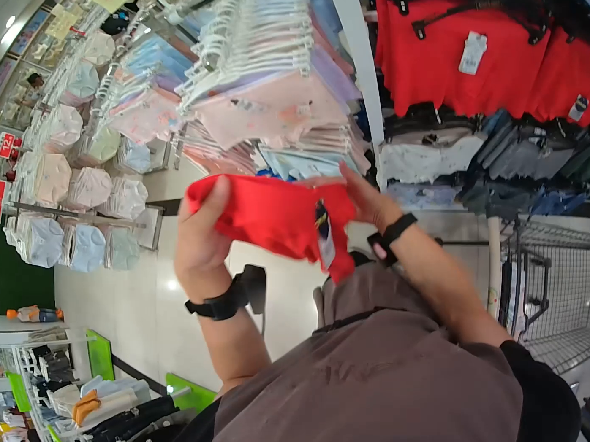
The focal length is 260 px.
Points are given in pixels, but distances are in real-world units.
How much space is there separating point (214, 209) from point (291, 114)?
0.360 m

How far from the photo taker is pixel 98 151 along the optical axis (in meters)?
1.369

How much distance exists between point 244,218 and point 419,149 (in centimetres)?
58.4

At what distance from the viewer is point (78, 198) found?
1276mm

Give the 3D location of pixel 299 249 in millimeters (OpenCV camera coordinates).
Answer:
(5, 29, 267)

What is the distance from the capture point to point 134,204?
5.449ft

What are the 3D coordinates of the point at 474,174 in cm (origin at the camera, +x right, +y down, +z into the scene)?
(77.4, -21.0, 91.0)

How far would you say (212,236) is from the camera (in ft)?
0.813

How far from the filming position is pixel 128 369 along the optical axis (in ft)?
6.557

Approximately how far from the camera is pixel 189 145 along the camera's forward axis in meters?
0.832

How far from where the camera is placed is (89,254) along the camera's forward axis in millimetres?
1315

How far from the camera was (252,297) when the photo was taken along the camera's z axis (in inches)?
13.32

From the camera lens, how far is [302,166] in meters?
0.774

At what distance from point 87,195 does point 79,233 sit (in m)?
0.260

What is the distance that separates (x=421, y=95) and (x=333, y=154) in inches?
11.91

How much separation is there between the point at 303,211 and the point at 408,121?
55.8 centimetres

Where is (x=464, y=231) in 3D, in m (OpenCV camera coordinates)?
(0.956, 0.046, 1.230)
